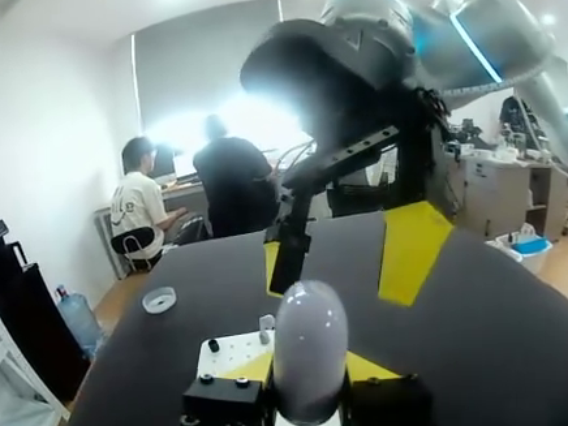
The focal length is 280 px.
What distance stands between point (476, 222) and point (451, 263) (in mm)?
1670

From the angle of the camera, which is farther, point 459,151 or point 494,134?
point 494,134

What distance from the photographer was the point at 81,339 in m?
1.217

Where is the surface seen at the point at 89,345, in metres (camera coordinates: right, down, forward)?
(-1.257, 0.768, 1.252)

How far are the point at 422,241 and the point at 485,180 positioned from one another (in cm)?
188.9

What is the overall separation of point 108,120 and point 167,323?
2.878m

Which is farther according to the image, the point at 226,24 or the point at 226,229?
the point at 226,24

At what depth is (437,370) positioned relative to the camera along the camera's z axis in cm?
20.1

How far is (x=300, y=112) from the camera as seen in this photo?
0.535 ft

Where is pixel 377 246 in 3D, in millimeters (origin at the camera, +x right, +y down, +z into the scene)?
(172, 60, 483)

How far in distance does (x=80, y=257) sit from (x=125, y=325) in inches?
80.22

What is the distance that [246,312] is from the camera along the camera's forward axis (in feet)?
1.173

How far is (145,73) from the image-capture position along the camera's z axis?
7.977ft

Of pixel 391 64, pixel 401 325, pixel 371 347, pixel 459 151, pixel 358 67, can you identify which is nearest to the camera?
pixel 358 67

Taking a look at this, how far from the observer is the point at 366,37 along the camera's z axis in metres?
0.176

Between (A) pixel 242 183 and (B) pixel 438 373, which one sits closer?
(B) pixel 438 373

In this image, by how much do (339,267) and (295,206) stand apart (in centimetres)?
26.9

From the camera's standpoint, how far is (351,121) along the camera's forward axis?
151 millimetres

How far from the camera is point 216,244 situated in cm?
63.4

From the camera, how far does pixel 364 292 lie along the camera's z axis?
35.5cm

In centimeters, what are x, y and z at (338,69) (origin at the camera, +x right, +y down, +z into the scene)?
(2.8, -8.0, 13.4)

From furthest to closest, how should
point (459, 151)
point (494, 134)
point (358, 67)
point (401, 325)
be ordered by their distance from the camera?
point (494, 134), point (459, 151), point (401, 325), point (358, 67)

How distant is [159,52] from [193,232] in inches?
83.29
